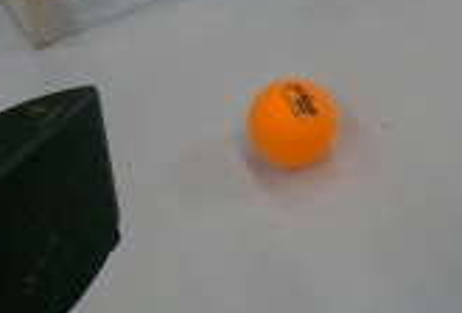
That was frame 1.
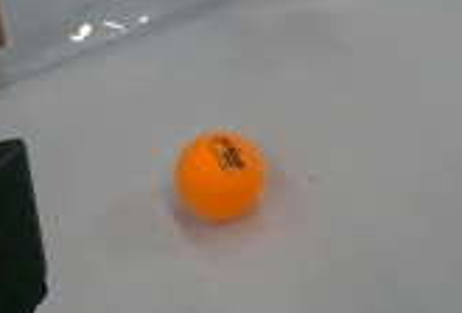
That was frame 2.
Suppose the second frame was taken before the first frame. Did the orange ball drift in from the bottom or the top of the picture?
The bottom
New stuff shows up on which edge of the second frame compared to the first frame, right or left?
Right
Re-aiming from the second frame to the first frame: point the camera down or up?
Down
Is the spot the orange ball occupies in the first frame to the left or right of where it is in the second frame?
Right
